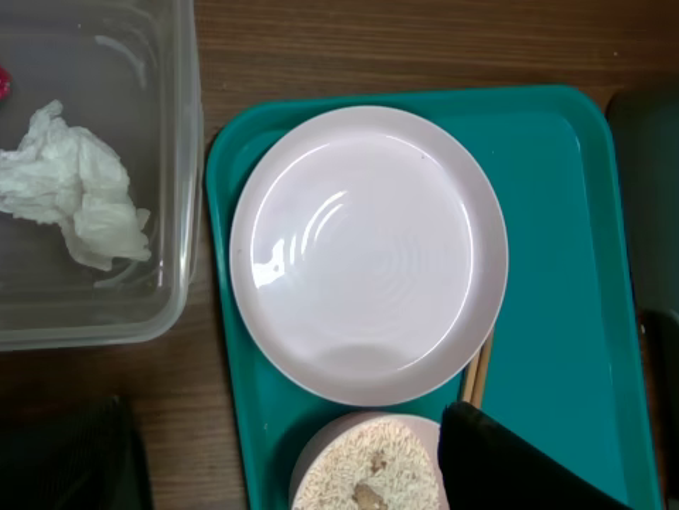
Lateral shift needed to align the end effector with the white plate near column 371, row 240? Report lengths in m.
Right by 0.056 m
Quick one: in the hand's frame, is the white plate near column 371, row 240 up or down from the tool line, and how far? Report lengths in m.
Down by 0.052 m
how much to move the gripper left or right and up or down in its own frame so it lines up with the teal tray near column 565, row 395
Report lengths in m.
Right by 0.210 m / down by 0.172 m
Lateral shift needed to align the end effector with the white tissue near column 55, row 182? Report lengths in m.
Left by 0.113 m
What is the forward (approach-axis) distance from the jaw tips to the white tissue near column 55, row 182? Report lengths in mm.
About 148 mm
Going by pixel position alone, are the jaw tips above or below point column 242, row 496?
Above
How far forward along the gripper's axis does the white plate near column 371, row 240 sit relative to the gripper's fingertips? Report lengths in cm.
About 20.6 cm
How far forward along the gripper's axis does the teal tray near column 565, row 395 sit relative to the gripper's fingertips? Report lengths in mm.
About 191 mm
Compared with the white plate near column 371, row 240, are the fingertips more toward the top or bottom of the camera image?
Bottom
